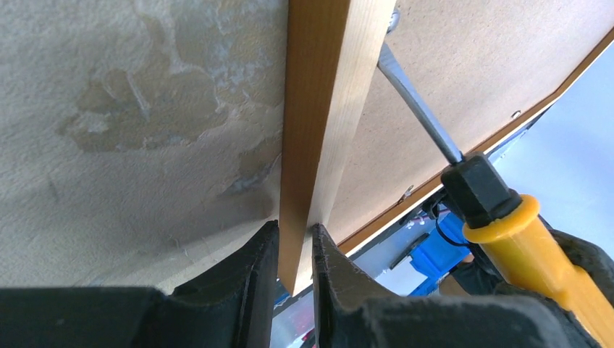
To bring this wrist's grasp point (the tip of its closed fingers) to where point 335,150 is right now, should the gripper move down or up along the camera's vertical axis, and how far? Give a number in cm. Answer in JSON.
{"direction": "up", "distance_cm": 3.3}

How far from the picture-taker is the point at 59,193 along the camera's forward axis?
0.239ft

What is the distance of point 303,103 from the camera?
3.64 inches

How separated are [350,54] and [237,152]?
5.0 cm

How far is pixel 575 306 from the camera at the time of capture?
0.237 ft

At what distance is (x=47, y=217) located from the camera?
0.075 meters

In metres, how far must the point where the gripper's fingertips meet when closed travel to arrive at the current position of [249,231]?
0.023

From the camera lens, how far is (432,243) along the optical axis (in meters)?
0.900

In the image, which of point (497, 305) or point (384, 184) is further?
point (384, 184)

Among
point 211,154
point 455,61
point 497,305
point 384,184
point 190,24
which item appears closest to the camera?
point 497,305

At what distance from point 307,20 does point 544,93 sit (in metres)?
0.391

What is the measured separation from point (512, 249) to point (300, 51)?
0.241 ft

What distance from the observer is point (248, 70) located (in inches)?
3.25

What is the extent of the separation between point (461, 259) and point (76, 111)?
3.168 ft

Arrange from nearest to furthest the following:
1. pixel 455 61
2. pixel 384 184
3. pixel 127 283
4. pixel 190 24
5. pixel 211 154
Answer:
pixel 190 24 → pixel 211 154 → pixel 127 283 → pixel 455 61 → pixel 384 184

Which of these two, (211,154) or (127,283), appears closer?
(211,154)

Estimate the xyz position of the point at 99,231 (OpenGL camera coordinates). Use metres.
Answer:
(-0.062, -0.016, -0.090)

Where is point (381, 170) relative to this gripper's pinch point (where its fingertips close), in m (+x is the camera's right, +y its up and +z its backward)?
(0.052, 0.029, -0.050)

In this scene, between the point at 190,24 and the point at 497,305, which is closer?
the point at 497,305

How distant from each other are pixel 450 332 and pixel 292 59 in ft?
0.246

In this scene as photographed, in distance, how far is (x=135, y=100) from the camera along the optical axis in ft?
0.225

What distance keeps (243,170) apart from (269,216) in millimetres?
46

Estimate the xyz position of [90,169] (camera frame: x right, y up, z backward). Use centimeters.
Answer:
(-5.3, 0.2, -7.4)

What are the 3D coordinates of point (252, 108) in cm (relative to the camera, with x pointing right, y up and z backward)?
(-1.8, 2.1, -9.3)

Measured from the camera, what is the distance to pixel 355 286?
76mm

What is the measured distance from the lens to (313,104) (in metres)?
0.089

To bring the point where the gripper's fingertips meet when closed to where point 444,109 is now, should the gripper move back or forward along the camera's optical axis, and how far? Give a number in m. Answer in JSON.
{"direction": "forward", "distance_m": 0.033}
